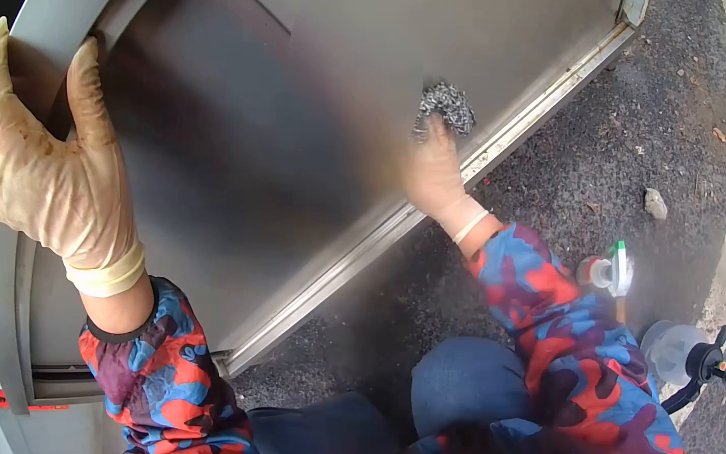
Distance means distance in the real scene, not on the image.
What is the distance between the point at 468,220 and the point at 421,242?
0.40 metres

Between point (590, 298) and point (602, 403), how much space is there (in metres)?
0.15

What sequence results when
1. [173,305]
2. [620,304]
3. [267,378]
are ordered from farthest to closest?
[267,378] > [620,304] > [173,305]

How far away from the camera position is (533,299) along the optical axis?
312mm

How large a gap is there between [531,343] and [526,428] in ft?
0.42

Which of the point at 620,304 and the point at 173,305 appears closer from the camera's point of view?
the point at 173,305

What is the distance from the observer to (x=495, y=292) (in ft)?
1.11

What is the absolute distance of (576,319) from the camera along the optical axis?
255 millimetres

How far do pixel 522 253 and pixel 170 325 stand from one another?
0.37 meters

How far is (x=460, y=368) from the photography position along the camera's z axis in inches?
11.01

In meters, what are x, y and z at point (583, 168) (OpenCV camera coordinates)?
(0.543, -0.147, 0.621)

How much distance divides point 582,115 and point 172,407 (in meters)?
0.96

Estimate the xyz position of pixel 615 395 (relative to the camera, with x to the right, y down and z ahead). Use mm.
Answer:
(188, 126, 149)

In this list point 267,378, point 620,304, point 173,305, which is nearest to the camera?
point 173,305

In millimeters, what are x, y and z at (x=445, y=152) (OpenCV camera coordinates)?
(102, -93, 370)

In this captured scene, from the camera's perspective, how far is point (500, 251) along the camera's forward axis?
34.4cm

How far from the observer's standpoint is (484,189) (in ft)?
2.37

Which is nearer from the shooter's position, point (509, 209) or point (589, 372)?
point (589, 372)

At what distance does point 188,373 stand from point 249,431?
133 mm

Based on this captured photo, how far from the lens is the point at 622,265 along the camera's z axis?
15.99 inches

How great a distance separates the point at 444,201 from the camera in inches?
14.88

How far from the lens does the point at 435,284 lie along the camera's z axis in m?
0.74
